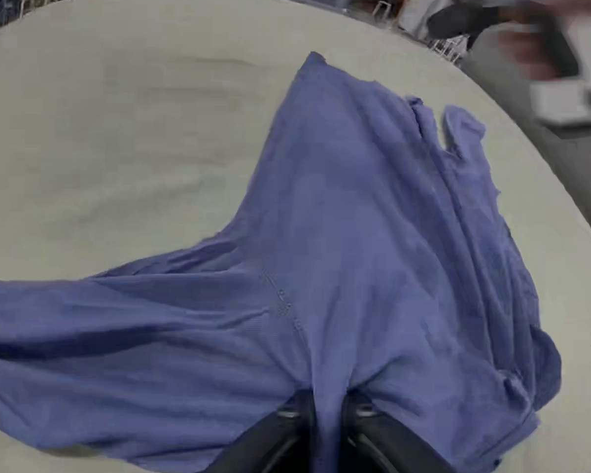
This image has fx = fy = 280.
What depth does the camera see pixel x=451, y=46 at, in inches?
172.6 inches
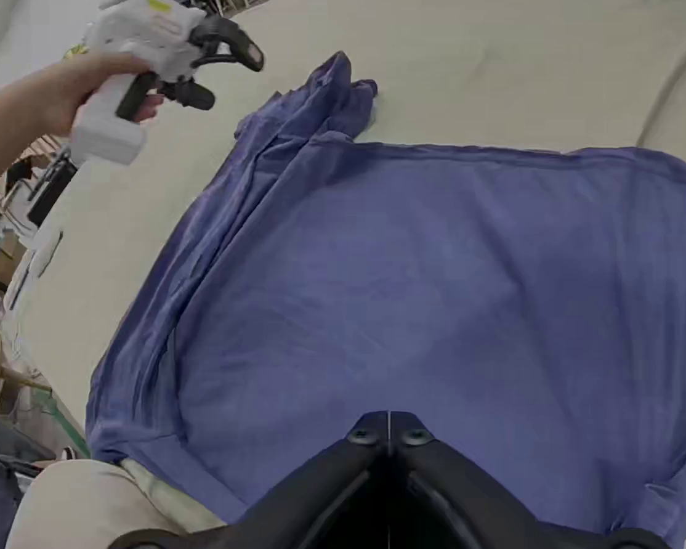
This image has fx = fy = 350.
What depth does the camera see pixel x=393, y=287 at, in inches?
10.0 inches
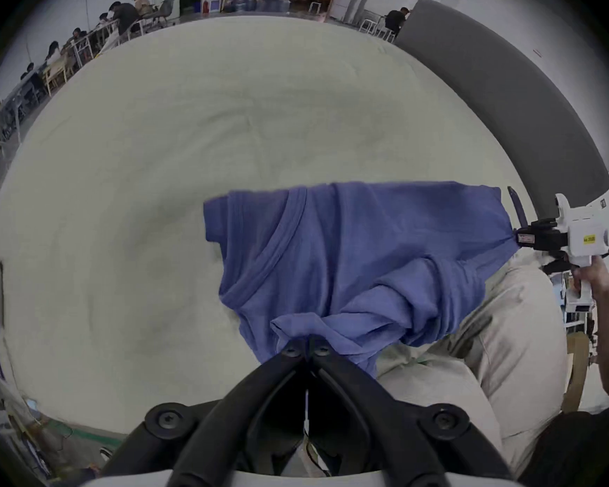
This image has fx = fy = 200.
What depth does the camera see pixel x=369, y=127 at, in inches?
10.6 inches
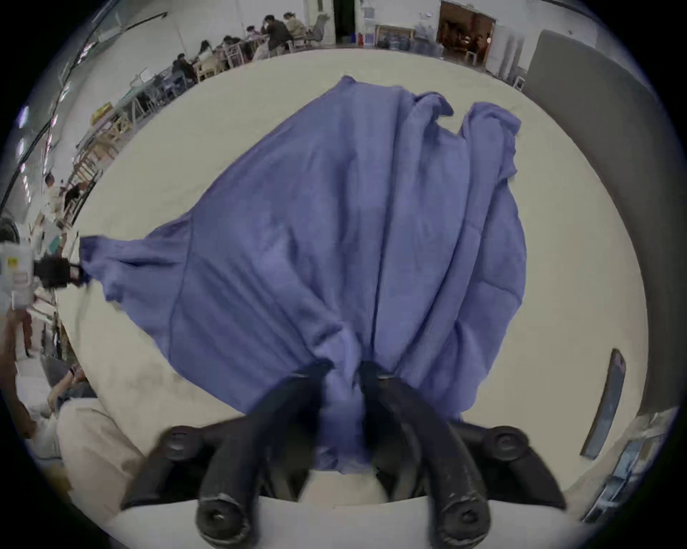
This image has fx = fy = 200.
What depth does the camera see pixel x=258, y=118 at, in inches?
9.8 inches
